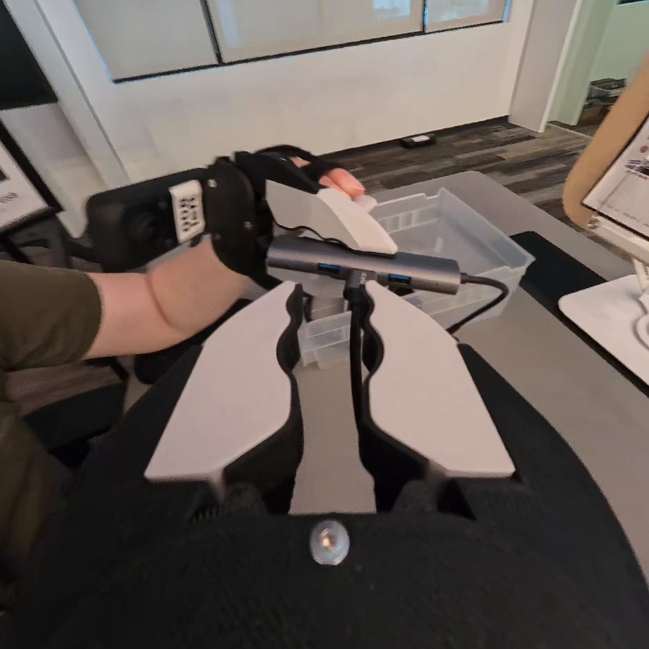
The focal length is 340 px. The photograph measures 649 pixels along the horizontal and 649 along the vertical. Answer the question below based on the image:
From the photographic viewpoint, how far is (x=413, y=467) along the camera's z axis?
67mm

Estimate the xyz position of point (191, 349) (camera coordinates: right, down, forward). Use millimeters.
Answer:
(-37, 7, 96)

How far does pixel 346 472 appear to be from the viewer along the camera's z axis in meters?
0.36

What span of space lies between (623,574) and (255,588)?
0.176 ft

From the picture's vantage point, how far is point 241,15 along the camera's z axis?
6.991 ft

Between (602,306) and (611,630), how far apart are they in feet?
1.76

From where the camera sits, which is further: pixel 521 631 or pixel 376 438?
pixel 376 438

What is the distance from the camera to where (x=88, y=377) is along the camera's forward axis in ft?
4.79

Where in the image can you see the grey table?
(566,426)

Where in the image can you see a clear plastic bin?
[456,233]

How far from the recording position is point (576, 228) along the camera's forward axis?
1780 mm

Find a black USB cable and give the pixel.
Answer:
[354, 338]

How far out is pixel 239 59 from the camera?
2.27 meters

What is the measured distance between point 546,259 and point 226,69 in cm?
259.1

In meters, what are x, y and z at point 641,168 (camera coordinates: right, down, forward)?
(0.324, -0.160, 0.328)

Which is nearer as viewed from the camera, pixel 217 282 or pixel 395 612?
pixel 395 612

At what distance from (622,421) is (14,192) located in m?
1.08

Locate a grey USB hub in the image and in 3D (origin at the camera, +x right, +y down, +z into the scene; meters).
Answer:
[361,261], at (0.021, -0.036, 0.190)

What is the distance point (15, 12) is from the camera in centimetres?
176.6

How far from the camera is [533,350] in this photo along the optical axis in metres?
0.42

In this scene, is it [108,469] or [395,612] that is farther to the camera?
[108,469]
